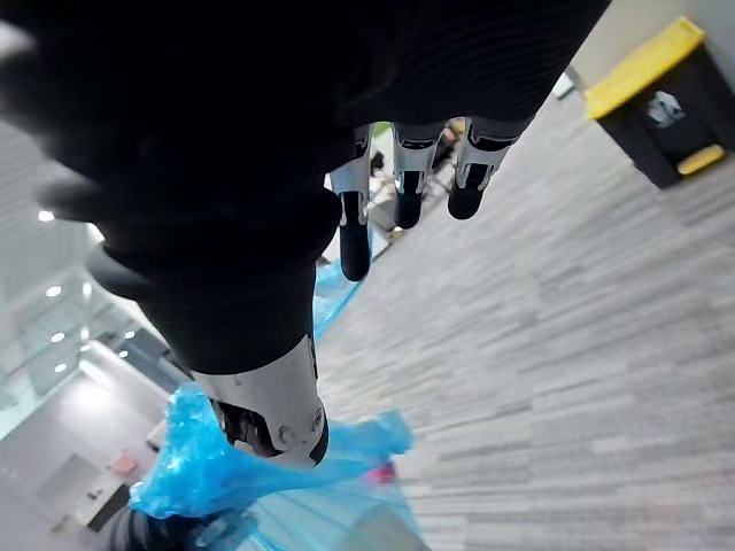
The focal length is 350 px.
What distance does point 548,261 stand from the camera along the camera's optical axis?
132.0cm

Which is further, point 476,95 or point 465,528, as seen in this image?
point 465,528

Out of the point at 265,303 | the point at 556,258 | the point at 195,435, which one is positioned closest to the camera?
the point at 265,303

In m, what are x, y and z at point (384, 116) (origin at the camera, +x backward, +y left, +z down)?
(-0.069, -0.005, -0.034)

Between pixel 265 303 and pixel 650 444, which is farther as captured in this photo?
pixel 650 444

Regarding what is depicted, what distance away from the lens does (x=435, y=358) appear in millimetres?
1512

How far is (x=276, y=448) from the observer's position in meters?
0.106

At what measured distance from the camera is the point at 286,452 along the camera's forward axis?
0.358 feet

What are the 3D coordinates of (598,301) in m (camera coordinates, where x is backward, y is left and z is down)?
(-1.017, -0.706, 0.039)

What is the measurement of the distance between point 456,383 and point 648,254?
716 mm

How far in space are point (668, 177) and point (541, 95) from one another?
1.435m

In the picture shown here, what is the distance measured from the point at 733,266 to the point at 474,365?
2.410 feet

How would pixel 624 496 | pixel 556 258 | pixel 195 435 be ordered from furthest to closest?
pixel 556 258 > pixel 624 496 > pixel 195 435

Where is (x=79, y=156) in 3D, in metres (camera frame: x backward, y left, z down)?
(-0.042, 0.034, -0.016)

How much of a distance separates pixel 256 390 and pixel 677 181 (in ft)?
4.748

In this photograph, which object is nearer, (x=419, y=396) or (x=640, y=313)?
(x=640, y=313)

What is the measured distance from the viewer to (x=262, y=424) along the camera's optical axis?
0.101m

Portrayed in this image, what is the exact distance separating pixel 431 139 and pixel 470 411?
117.0 centimetres

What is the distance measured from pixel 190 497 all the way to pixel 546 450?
0.895 m

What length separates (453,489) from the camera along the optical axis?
39.35 inches

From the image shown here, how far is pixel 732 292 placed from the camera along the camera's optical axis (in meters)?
0.741

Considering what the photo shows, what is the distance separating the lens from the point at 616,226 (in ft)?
3.770

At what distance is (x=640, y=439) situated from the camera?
0.704 metres
